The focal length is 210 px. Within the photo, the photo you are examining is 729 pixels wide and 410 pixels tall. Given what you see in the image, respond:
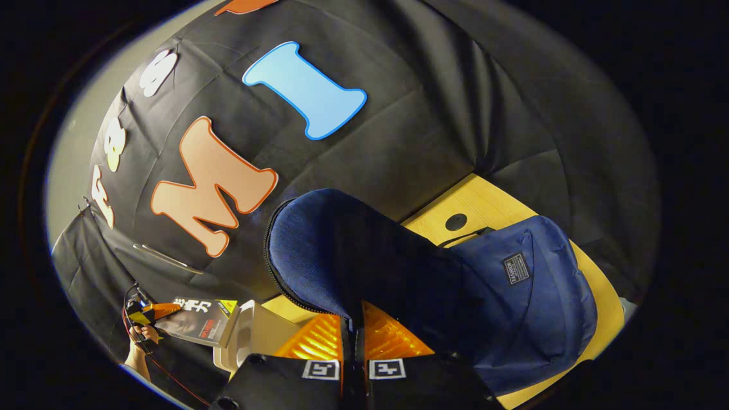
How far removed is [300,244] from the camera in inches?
4.69

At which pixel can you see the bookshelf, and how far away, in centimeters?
(258, 332), 33.6 centimeters

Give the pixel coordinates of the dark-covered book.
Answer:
(201, 313)

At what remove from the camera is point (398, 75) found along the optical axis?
357mm

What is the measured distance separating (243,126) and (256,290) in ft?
2.066

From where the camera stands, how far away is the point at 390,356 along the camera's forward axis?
0.070 m

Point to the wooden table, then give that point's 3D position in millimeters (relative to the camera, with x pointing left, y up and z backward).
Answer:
[490, 204], at (-279, 5, -396)

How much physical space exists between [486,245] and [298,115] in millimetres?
445

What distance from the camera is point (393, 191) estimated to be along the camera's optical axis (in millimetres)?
493

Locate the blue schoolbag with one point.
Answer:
(522, 301)

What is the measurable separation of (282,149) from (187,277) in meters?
0.734

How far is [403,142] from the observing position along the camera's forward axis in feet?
1.419

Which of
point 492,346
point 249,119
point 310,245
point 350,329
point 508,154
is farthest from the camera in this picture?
point 508,154

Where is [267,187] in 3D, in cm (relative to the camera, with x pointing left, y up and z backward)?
(22.7, 5.0, -44.2)

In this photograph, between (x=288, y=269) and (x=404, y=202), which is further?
(x=404, y=202)

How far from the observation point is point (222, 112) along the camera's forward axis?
34.3cm

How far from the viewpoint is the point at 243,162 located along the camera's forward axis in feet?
1.331

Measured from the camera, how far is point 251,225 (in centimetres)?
48.5

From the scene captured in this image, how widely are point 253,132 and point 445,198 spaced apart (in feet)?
1.648

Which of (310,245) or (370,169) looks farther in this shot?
(370,169)

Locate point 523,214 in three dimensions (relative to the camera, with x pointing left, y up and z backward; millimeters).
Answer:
(-309, -15, -312)
